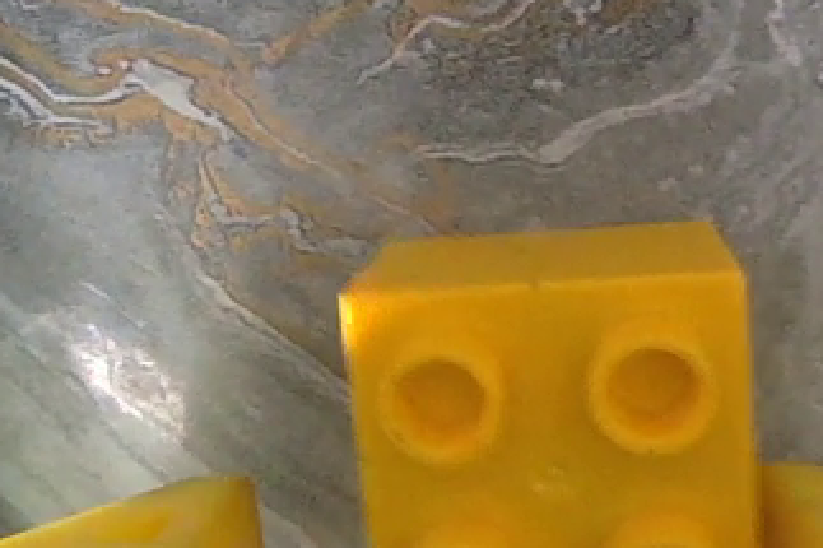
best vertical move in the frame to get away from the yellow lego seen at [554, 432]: down
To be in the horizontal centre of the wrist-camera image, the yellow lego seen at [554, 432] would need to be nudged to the left.
